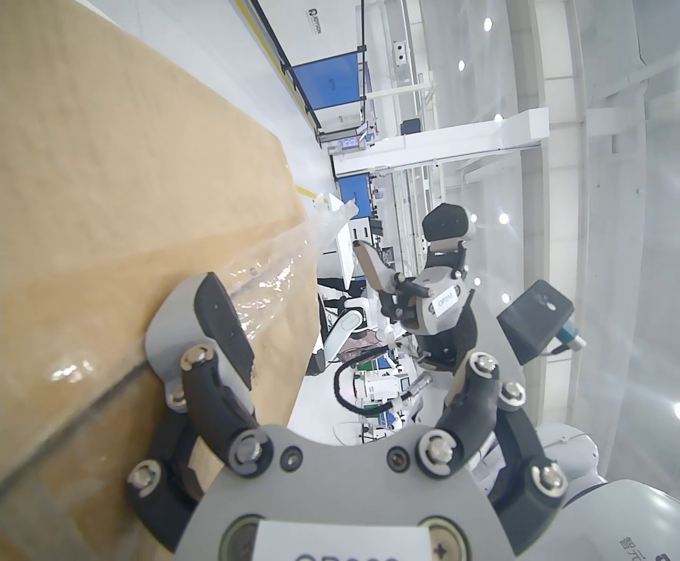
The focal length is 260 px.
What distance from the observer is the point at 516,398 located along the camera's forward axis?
0.243ft

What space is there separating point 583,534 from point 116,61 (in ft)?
2.00

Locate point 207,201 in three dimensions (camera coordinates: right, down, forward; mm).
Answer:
(-74, -42, 133)

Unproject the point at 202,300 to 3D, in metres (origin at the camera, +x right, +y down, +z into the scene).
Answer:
(-0.053, 0.007, 0.092)

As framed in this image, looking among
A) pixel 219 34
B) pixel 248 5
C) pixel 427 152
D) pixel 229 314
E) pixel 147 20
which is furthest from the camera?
pixel 427 152

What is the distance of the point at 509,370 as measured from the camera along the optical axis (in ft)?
0.27

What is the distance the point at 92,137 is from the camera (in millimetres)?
76

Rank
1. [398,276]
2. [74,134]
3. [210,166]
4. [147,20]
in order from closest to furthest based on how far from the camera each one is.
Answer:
[74,134] → [210,166] → [398,276] → [147,20]

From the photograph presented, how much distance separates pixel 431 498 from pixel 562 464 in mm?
580

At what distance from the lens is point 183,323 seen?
85 mm

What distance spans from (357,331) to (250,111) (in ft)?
6.96

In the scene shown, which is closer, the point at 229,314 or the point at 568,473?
the point at 229,314

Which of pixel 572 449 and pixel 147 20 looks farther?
pixel 147 20

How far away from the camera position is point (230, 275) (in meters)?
0.14

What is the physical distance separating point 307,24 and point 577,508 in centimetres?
400.2

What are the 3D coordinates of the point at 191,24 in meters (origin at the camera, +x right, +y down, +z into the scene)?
(-0.937, -1.538, 1.393)

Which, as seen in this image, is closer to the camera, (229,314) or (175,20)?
(229,314)

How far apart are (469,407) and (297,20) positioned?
3840 millimetres

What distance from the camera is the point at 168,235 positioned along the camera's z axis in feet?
0.34

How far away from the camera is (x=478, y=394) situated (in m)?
0.07

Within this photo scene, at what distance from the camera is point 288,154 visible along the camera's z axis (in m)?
3.13

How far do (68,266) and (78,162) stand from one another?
1.27 inches

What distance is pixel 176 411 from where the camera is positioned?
0.256ft
